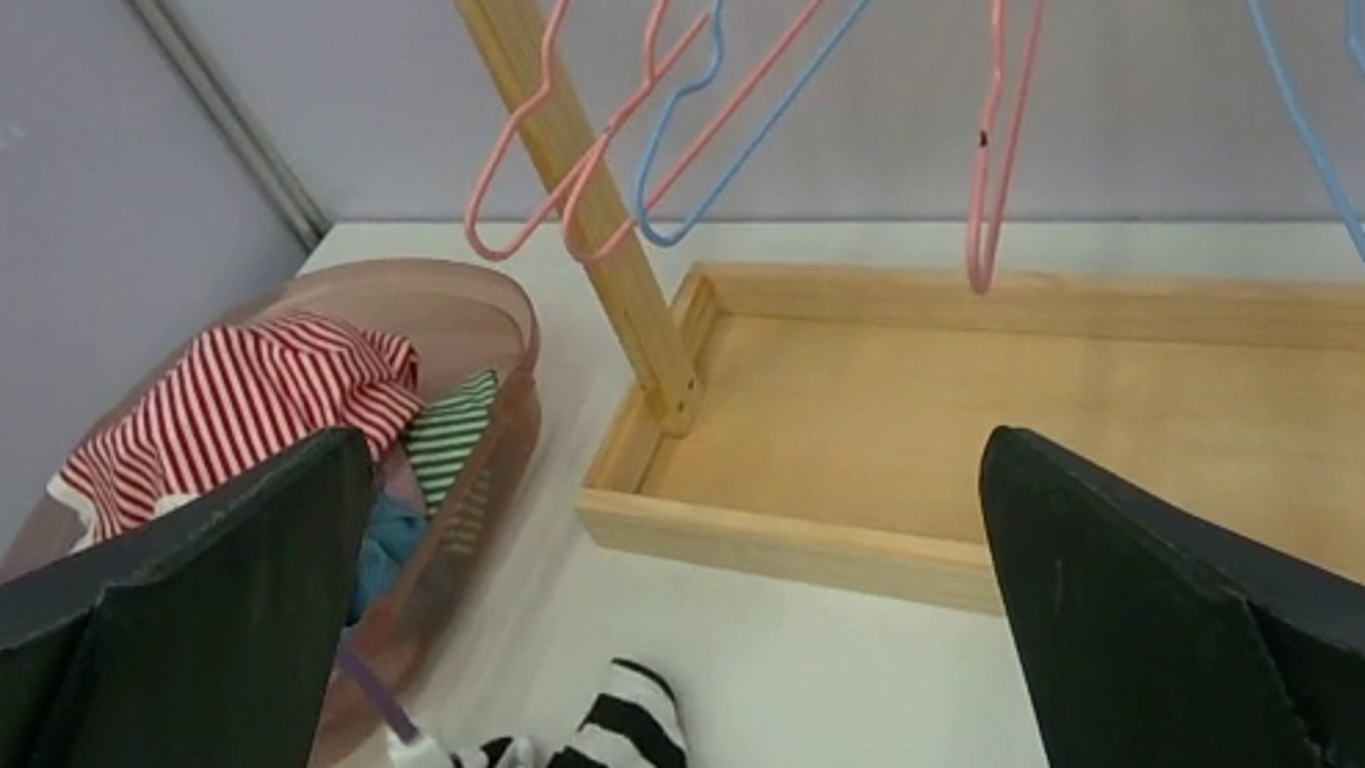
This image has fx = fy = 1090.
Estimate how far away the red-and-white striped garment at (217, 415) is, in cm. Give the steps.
True size ≈ 25.5 cm
Endpoints: (67, 460), (414, 358)
Size in pixels = √((414 − 67)² + (460 − 358)²) = 362 px
Distance = focal length × true size ÷ size in pixels = 1090 × 25.5 ÷ 362 = 76.8 cm
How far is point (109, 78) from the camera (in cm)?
96.9
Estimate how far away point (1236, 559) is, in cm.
9.4
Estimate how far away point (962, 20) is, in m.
0.749
